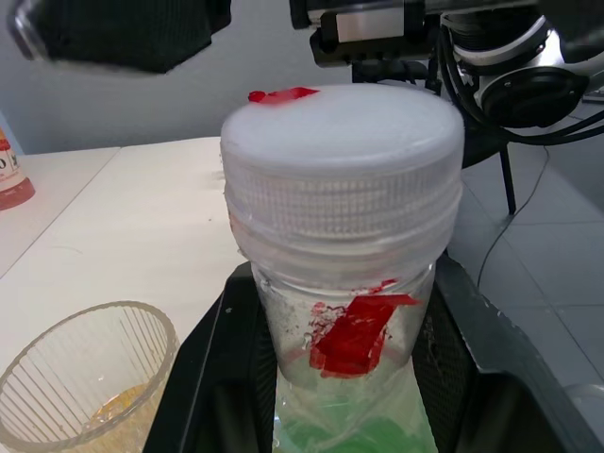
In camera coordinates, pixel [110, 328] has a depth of 182mm.
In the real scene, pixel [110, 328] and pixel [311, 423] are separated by 137mm, point to point.
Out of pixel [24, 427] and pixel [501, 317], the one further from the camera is pixel [24, 427].
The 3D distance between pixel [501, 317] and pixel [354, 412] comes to 37mm.
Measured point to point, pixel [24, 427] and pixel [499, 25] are 316mm apart.
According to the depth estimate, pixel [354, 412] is 78mm from the camera.
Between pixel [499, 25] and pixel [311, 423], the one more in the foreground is pixel [311, 423].
